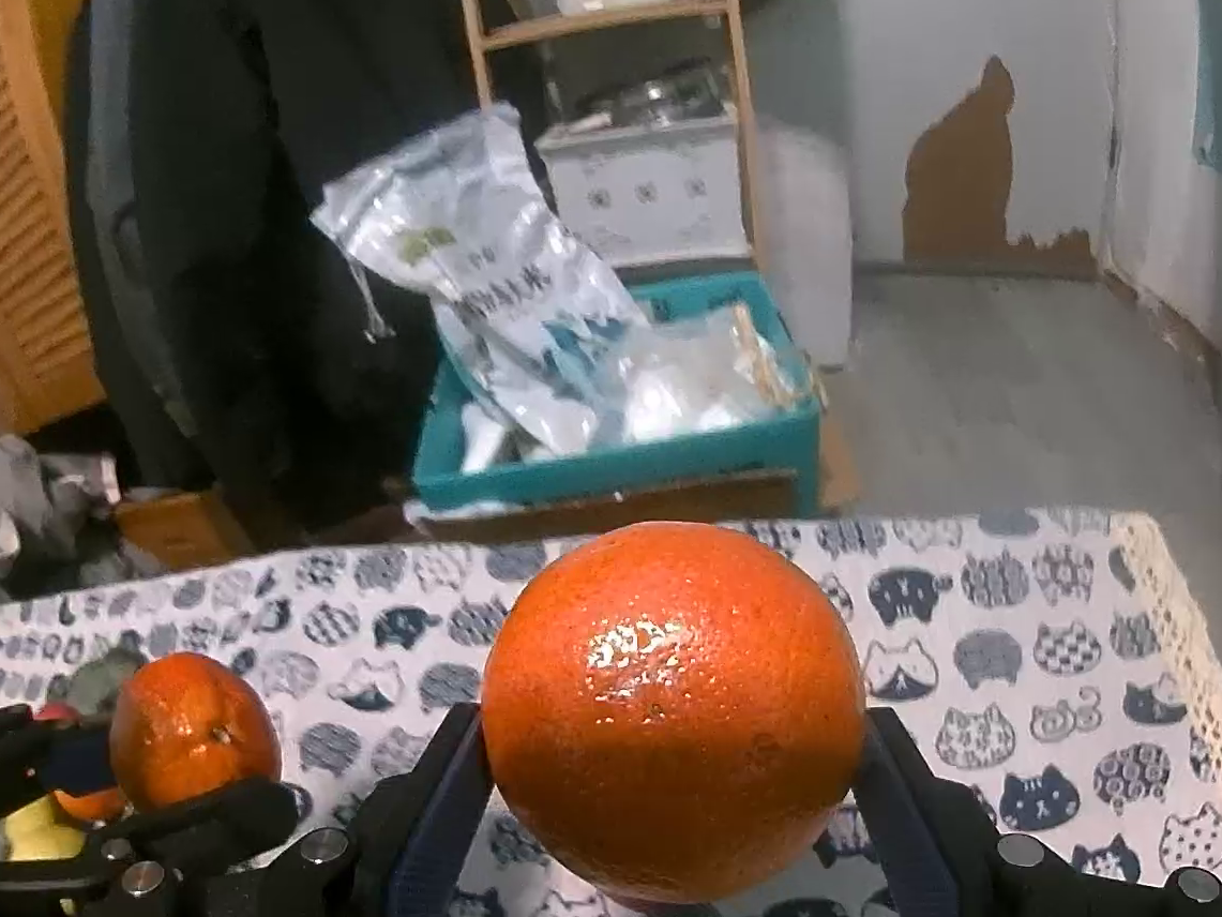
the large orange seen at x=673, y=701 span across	61 mm
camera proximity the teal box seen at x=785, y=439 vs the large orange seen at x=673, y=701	the large orange
